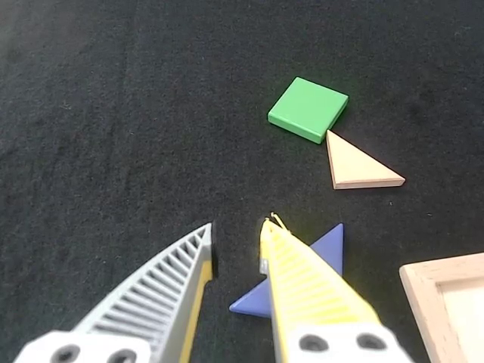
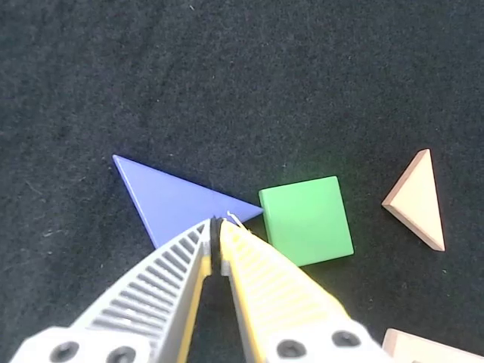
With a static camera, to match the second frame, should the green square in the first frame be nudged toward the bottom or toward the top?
Toward the bottom.
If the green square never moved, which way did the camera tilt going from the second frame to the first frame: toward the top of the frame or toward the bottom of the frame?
Toward the bottom of the frame.
